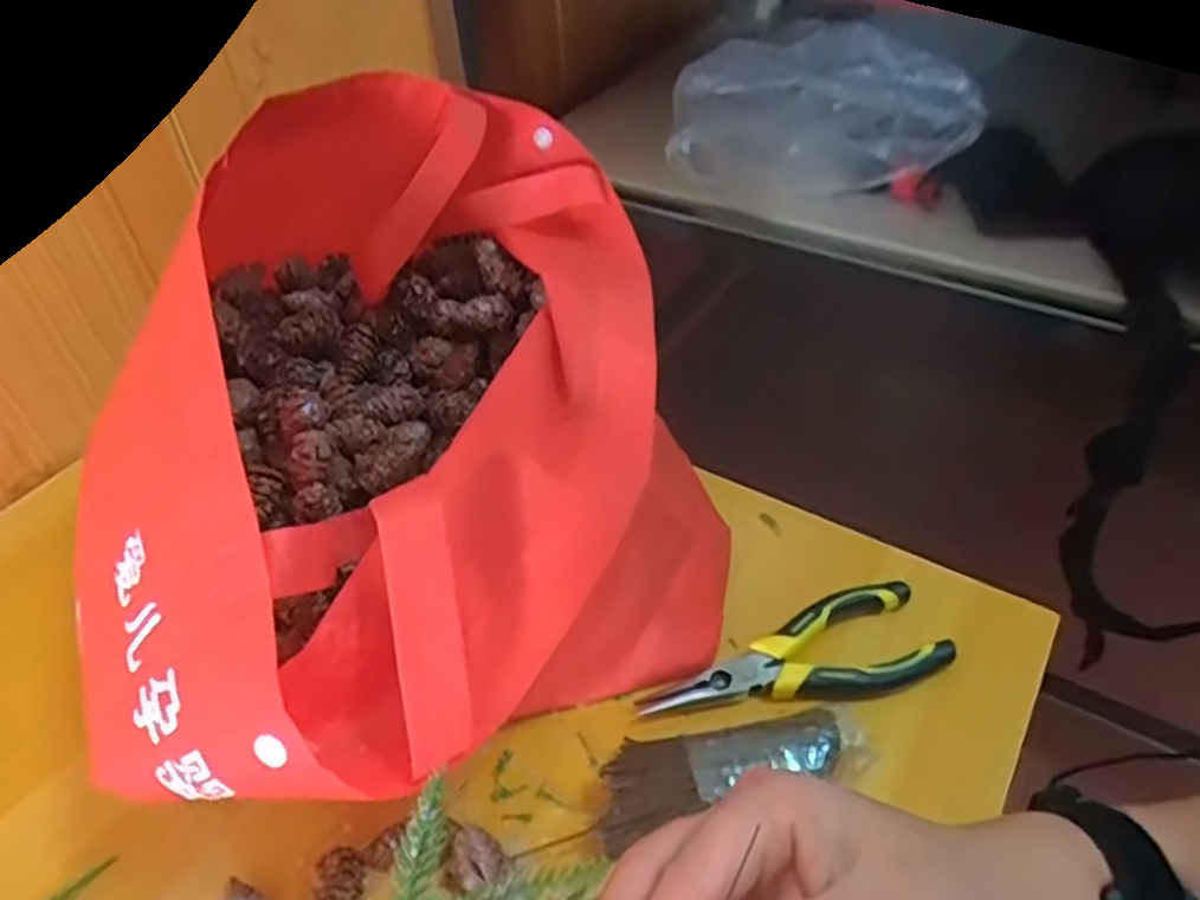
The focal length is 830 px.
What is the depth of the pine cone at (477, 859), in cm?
35.9
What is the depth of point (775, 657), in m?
0.415
